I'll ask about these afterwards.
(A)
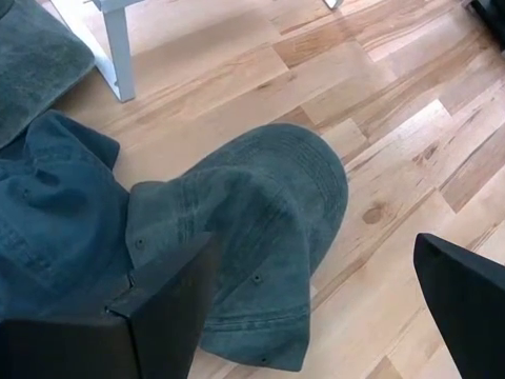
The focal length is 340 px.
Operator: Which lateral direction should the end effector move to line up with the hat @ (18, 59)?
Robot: left
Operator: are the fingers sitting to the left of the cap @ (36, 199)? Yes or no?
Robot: no
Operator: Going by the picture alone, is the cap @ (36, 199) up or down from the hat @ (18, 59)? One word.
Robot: down
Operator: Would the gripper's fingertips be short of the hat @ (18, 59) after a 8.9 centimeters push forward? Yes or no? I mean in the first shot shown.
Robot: yes
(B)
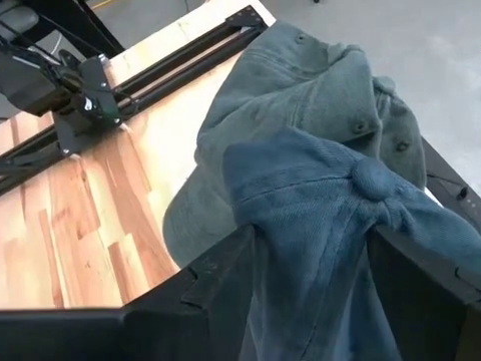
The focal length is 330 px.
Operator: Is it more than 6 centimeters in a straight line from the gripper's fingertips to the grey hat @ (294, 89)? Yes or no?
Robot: yes
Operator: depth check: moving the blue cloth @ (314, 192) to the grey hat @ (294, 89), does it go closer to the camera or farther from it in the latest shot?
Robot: farther
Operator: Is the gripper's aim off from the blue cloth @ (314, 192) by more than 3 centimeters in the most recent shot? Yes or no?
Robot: no
